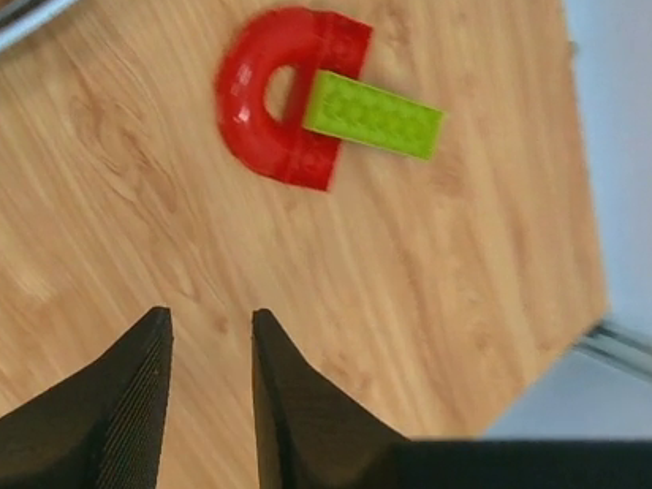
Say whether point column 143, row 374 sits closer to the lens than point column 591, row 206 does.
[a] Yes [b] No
a
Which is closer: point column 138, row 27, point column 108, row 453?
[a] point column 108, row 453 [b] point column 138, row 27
a
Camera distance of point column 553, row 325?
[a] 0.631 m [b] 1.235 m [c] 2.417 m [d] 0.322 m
a
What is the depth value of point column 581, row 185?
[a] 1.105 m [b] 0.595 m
b
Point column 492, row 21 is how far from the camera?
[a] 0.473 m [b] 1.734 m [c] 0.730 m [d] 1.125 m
a
